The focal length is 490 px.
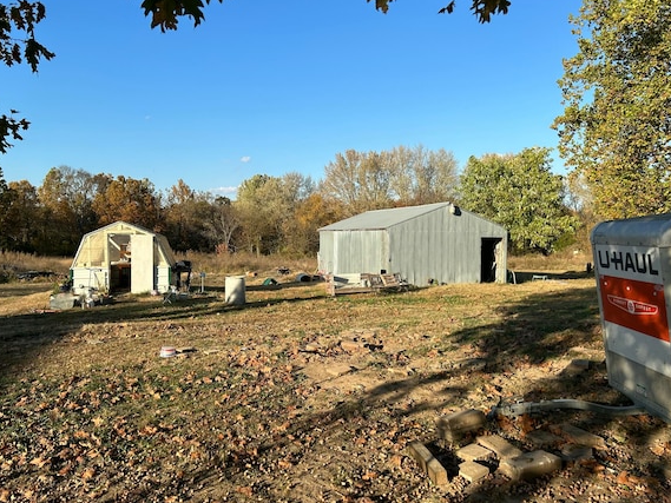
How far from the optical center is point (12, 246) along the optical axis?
43011 mm

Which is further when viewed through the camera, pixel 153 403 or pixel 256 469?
pixel 153 403

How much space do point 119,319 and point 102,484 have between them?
11.2 meters

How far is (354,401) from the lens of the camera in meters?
6.17

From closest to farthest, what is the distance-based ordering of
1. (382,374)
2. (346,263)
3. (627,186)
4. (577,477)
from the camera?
(577,477) < (382,374) < (627,186) < (346,263)

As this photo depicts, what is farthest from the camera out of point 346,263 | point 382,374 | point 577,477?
point 346,263

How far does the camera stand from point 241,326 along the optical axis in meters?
12.3

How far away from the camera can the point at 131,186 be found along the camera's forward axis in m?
51.1

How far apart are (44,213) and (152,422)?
154 feet

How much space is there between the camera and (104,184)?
55426mm

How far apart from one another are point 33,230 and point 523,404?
5050 cm

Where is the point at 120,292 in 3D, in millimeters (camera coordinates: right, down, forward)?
(-9731, 1874, 21797)

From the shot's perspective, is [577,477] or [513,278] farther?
[513,278]

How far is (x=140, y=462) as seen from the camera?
455 cm

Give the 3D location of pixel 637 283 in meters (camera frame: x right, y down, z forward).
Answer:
(2.80, 0.30, 4.58)

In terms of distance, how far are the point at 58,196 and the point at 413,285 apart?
43.7 m

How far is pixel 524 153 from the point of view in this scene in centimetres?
3954

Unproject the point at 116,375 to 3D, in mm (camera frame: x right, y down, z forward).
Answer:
(-3494, 1973, 7632)

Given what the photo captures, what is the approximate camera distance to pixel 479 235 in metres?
26.5

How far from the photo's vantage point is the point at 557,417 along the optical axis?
516cm

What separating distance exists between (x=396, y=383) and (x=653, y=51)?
9.45m

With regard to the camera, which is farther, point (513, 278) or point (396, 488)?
point (513, 278)

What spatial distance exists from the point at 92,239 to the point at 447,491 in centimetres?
2134
